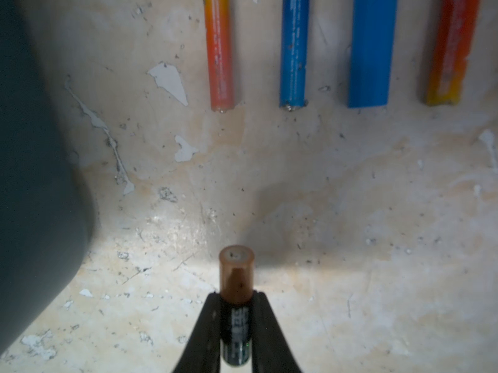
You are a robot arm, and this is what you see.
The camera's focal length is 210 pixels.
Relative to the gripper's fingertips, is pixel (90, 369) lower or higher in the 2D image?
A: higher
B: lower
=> B
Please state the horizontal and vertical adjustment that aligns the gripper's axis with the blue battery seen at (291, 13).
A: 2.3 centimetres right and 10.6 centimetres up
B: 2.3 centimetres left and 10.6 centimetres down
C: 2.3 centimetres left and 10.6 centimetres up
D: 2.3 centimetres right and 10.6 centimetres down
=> A
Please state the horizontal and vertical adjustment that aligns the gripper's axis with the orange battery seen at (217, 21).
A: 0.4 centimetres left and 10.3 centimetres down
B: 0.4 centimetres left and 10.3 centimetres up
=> B
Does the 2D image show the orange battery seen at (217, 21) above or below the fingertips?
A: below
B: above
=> B
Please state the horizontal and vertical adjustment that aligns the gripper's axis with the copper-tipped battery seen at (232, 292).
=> 0.2 centimetres right and 1.8 centimetres up
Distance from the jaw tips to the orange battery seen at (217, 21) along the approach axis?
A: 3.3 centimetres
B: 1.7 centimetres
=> A
